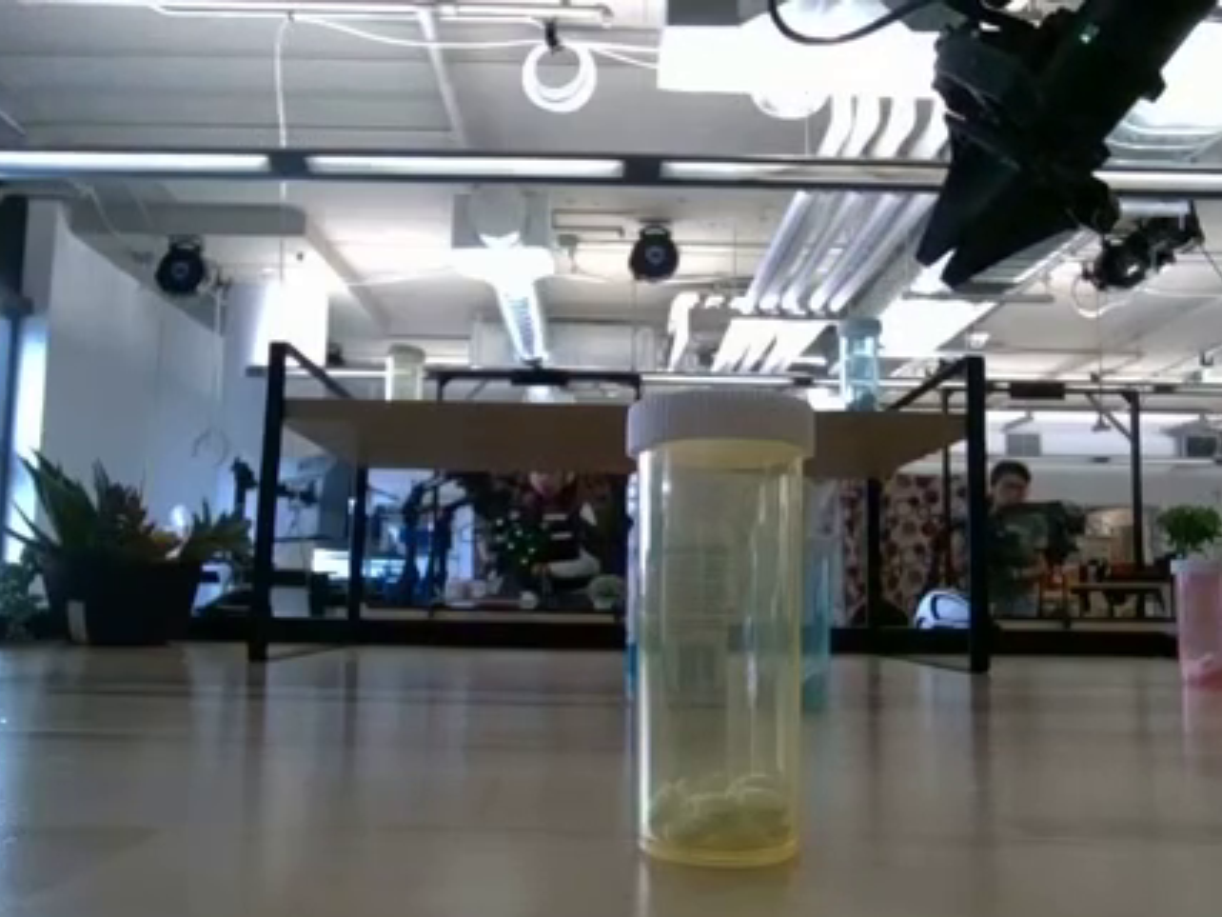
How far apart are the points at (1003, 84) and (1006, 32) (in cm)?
9.2
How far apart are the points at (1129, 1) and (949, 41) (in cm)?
10.0
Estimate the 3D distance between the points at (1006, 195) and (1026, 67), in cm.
7.7
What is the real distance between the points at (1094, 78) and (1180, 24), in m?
0.05
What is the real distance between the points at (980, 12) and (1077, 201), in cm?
13.9
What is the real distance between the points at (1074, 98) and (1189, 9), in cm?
6.5
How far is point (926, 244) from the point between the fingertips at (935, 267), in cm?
2.3
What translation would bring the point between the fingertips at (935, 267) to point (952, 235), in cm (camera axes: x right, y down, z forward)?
-0.1, -1.0, -3.1
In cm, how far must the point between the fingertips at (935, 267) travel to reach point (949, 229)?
3.3
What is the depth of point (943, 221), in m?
0.54
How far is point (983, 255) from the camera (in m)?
0.56
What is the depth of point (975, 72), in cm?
46.4
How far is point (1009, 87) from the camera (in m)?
0.45
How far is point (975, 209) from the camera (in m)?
0.52
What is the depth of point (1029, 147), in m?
0.50
